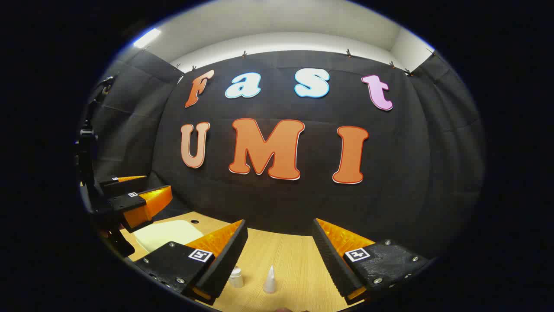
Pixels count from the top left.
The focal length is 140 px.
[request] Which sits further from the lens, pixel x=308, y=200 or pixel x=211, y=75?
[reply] Pixel x=211, y=75.
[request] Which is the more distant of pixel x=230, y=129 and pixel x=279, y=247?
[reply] Pixel x=230, y=129.
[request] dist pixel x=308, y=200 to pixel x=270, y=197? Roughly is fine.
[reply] 189 mm.
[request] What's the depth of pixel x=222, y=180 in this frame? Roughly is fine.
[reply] 711 mm.
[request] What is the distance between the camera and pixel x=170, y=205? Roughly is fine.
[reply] 770 mm.
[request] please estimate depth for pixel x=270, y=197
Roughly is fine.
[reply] 665 mm.
